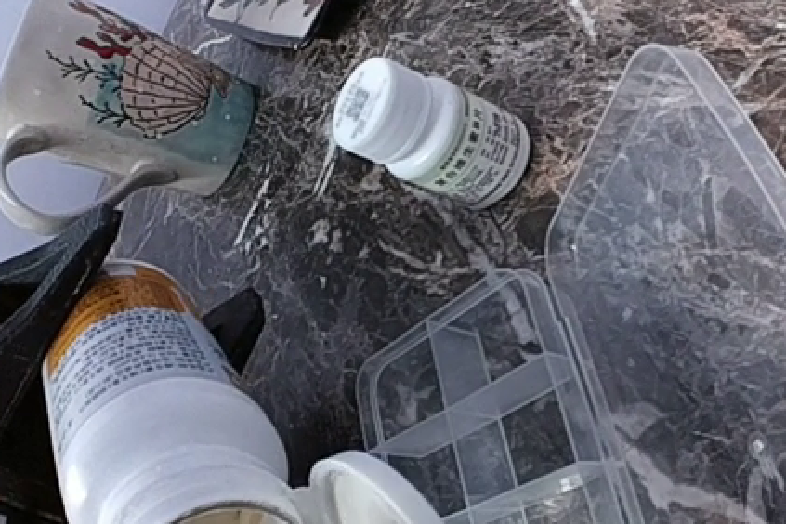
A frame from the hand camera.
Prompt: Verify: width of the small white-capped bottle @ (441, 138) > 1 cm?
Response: Yep.

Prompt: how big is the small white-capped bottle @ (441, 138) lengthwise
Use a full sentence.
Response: Taking its longest dimension, the small white-capped bottle @ (441, 138) measures about 5.4 cm.

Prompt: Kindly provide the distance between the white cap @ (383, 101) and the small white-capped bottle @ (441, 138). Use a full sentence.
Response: Going straight from the white cap @ (383, 101) to the small white-capped bottle @ (441, 138) covers 1.8 cm.

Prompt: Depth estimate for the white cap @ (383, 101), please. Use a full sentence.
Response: From where the picture was taken, the white cap @ (383, 101) is about 14.9 cm away.

